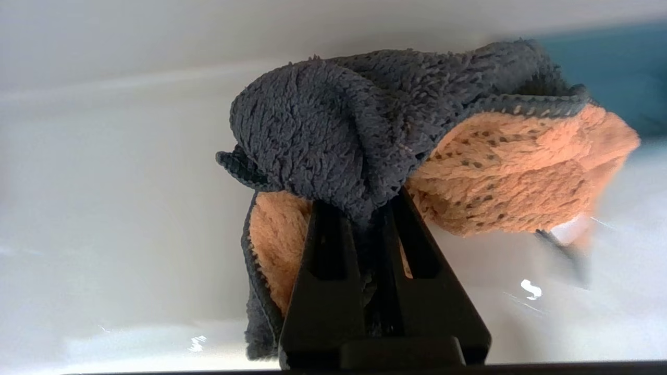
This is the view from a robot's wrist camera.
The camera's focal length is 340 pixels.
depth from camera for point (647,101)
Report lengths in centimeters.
18.7 cm

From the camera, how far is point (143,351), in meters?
0.199 m

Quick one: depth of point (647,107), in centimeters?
18.6 cm

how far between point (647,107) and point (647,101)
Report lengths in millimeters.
4 mm

